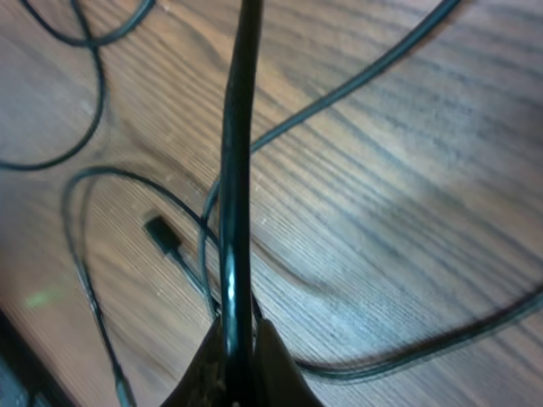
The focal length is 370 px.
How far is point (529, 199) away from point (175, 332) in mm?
209

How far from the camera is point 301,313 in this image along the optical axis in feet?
0.611

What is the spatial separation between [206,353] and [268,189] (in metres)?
0.113

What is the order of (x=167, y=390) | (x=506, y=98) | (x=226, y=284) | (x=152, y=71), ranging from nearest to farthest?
(x=226, y=284) → (x=506, y=98) → (x=152, y=71) → (x=167, y=390)

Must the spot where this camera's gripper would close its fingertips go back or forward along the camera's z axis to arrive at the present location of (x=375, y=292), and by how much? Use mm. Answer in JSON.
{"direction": "forward", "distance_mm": 69}

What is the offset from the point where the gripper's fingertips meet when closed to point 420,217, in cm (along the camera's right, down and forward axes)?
(6.3, -2.9, 5.2)

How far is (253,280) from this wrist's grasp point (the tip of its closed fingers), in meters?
0.102

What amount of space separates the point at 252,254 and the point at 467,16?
135 mm

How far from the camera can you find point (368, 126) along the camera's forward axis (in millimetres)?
147

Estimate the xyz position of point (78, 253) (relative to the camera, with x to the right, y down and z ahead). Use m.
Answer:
(-0.151, 0.039, 0.279)

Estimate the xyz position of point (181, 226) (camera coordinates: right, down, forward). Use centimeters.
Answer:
(-5.3, 1.4, 21.4)

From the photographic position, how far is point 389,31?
0.135 meters

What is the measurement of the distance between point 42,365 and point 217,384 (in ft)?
1.332

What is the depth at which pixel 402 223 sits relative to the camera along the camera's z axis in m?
0.150

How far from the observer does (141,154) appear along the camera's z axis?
21.6 cm

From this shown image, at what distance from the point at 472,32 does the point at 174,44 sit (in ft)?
0.435

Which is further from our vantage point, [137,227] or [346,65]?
[137,227]

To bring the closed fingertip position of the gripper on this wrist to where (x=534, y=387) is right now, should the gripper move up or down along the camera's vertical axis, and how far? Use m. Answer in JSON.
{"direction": "down", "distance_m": 0.034}

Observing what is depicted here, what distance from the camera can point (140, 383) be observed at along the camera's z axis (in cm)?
28.0

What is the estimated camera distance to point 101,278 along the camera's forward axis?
0.272m

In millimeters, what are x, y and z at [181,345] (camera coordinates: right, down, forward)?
(-60, 95, 242)

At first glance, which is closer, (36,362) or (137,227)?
(137,227)

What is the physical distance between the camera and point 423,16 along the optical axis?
129 millimetres

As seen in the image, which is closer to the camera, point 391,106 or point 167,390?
point 391,106

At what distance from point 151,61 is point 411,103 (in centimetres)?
13.6

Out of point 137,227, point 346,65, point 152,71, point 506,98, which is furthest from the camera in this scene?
point 137,227

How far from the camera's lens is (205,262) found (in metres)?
0.211
